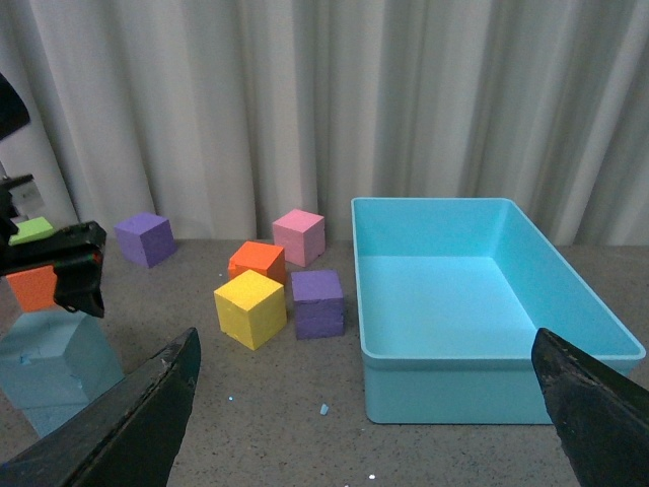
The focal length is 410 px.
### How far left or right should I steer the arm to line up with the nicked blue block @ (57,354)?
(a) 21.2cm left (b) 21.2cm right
a

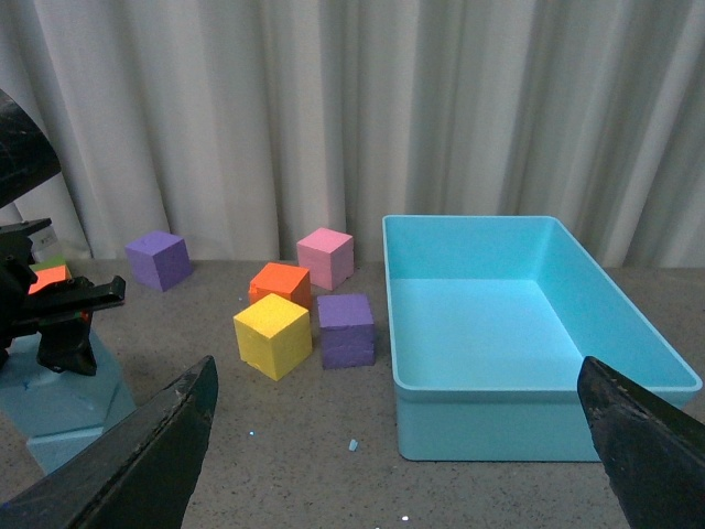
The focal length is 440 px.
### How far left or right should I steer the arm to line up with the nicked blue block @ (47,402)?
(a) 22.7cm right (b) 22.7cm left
b

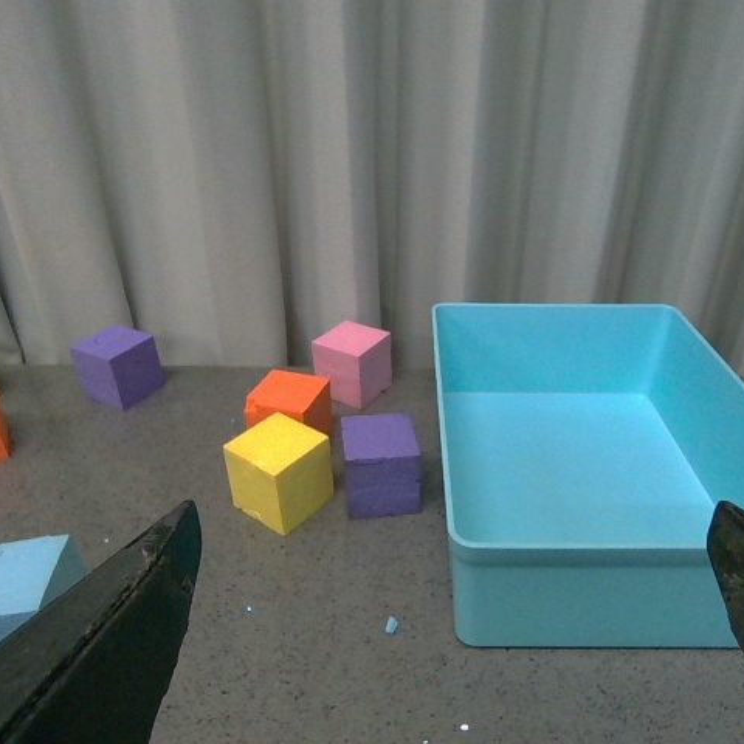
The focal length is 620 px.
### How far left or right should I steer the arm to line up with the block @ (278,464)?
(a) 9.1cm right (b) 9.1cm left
b

